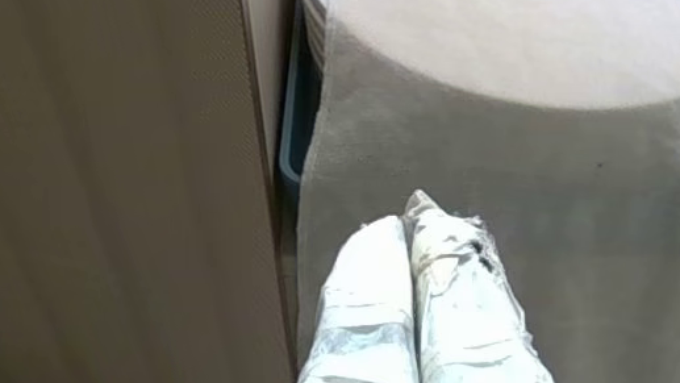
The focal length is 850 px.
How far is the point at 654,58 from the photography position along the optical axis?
15.00 inches

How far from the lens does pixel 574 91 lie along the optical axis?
365 mm

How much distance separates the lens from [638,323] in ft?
1.383

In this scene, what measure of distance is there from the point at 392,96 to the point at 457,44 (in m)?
0.039

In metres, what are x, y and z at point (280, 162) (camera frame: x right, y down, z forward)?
(-0.027, -0.012, 0.375)

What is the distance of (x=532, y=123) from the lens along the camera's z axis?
0.361 metres

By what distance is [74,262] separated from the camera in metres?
0.391

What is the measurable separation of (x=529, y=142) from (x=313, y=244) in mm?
107

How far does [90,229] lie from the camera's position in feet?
1.236

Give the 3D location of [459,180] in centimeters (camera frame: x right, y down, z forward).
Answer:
(5.1, -0.4, 37.3)

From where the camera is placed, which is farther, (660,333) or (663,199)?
(660,333)

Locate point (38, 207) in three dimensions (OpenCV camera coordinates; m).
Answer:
(-0.131, 0.008, 0.367)

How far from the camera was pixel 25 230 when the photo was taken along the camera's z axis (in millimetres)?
378

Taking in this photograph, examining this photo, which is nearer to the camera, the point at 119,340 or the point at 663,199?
the point at 663,199

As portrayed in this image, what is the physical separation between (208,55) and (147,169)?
64mm

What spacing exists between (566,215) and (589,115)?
0.154 feet

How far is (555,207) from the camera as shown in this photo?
377mm

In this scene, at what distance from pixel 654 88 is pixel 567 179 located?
2.08 inches

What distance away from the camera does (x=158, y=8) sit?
0.975 feet

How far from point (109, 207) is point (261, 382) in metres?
0.144
